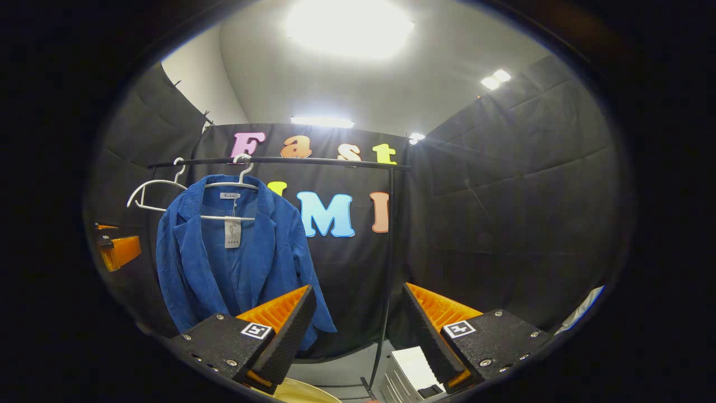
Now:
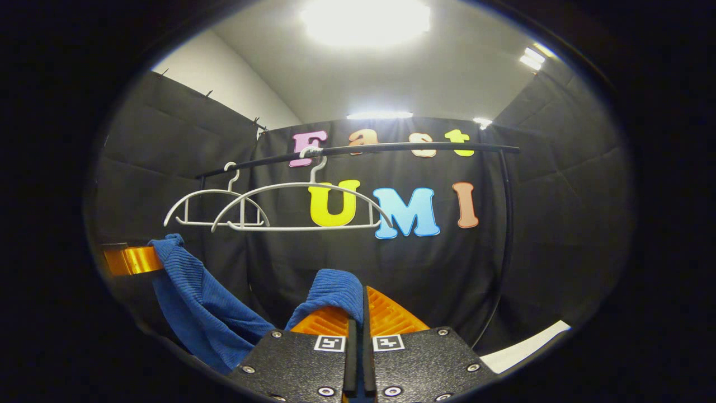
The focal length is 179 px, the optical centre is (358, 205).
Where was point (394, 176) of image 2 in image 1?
[318, 181]
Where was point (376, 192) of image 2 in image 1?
[299, 195]
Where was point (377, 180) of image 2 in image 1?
[302, 184]
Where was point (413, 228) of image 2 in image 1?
[330, 229]
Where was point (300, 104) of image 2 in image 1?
[252, 104]
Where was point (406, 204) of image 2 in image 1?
[325, 207]
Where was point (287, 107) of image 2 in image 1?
[239, 105]
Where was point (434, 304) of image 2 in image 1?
[353, 301]
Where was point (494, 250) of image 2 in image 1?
[408, 253]
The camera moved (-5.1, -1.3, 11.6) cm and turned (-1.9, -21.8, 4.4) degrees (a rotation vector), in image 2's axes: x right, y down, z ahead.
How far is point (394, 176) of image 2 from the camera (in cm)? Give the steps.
Match in image 1: (318, 181)
Lens distortion: small
Without the rotation = (318, 181) rotated by (1.9, 21.8, -4.4) degrees = (385, 176)
Shift in x = 385 − 394 = -9 px, too small to triangulate
Estimated depth ≈ 102.0 cm
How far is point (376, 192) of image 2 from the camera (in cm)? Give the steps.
Match in image 1: (299, 195)
Lens distortion: small
Without the rotation = (299, 195) rotated by (1.9, 21.8, -4.4) degrees = (368, 191)
Shift in x = 368 − 376 = -8 px, too small to triangulate
Estimated depth ≈ 99.6 cm
